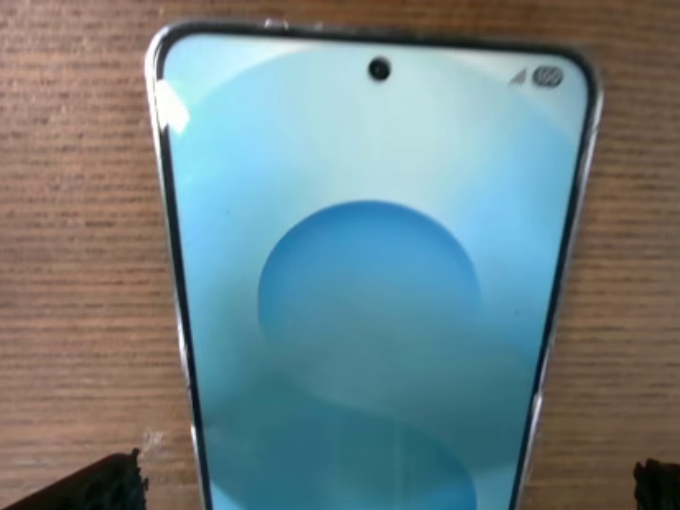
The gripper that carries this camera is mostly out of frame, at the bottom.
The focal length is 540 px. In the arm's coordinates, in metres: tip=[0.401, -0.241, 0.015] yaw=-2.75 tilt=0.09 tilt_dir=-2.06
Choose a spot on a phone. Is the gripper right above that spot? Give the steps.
Phone: pixel (374, 155)
Spot straight below the gripper: (391, 417)
Gap right in the picture ~ -0.003 m
Gap up in the picture ~ 0.055 m
Picture right, in the arm's axes = (cos(yaw), sin(yaw)) = (cos(-2.75), sin(-2.75)) = (-0.924, -0.382)
Picture up, in the arm's axes = (-sin(yaw), cos(yaw)) = (0.382, -0.924)
Move = gap right * picture right + gap up * picture up = -0.003 * (-0.924, -0.382) + 0.055 * (0.382, -0.924) = (0.024, -0.050) m
Goal = tip + move = (0.401, -0.241) + (0.024, -0.050) = (0.425, -0.291) m
Length of the move = sqrt(0.024**2 + (-0.050)**2) = 0.055 m
Lined up (within 0.02 m)? 0.055 >= 0.02, so no
